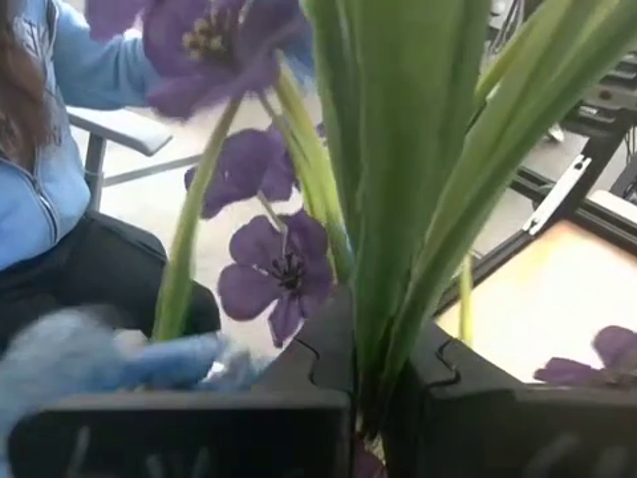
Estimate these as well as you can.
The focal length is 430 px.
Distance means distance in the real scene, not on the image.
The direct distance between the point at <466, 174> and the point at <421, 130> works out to 0.4 in.
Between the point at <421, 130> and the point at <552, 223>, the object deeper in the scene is the point at <552, 223>.
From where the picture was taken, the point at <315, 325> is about 3.2 in away.
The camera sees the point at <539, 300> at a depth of 22.1 in.
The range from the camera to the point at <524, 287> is 22.7 in.
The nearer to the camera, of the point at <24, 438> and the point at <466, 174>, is the point at <24, 438>.
